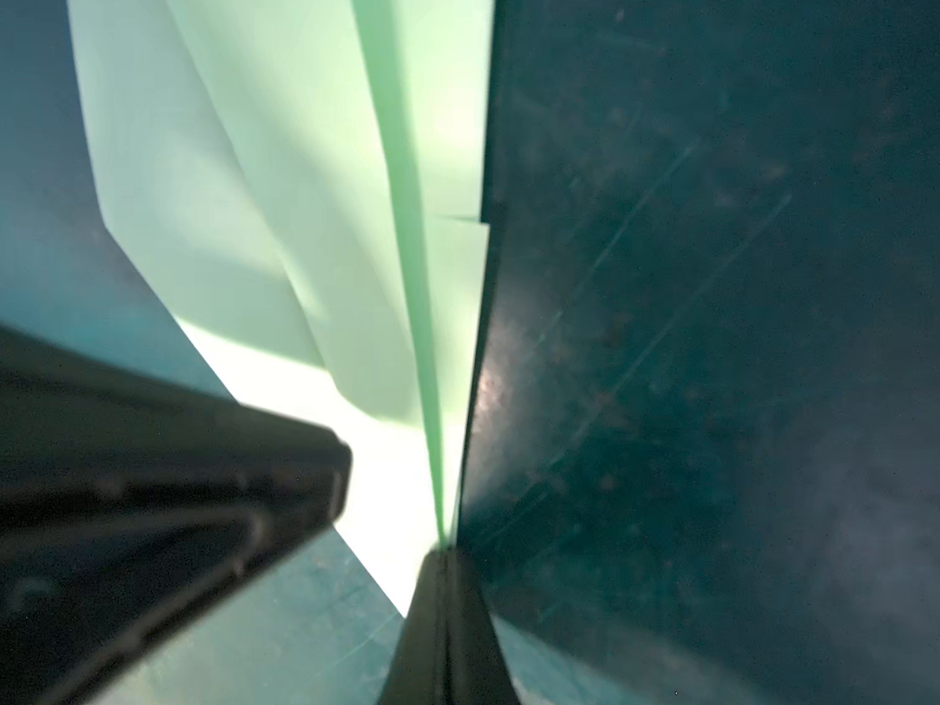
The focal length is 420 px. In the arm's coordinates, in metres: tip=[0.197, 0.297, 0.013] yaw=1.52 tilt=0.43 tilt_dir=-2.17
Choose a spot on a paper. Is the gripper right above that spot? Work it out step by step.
Paper: at (320, 181)
Spot straight below the gripper: (438, 561)
Offset right in the picture ≈ -0.024 m
Offset up in the picture ≈ 0.080 m
Picture right, in the arm's axes = (cos(yaw), sin(yaw)) = (cos(1.52), sin(1.52)) = (0.051, 0.999)
Picture up, in the arm's axes = (-sin(yaw), cos(yaw)) = (-0.999, 0.051)
Move = offset right × picture right + offset up × picture up = -0.024 × (0.051, 0.999) + 0.080 × (-0.999, 0.051) = (-0.081, -0.020) m
Goal = tip + move = (0.197, 0.297) + (-0.081, -0.020) = (0.116, 0.277) m
Length of the move = √((-0.081)² + (-0.020)²) = 0.083 m
Lined up (within 0.02 m)? 0.083 ≥ 0.02, so no
